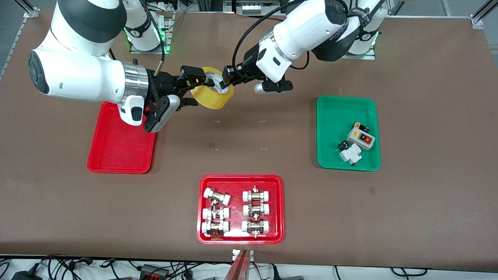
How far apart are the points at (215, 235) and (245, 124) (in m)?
0.481
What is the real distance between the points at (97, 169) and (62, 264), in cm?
36.6
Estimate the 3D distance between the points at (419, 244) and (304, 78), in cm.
84.0
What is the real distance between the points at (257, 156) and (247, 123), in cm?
16.0
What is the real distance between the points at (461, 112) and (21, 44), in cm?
216.7
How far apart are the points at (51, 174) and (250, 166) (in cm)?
83.8
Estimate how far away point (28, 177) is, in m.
1.065
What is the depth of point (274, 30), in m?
0.542
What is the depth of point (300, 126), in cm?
114.1
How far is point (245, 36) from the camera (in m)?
1.292
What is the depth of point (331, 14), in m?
0.470
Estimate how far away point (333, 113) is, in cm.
115.9
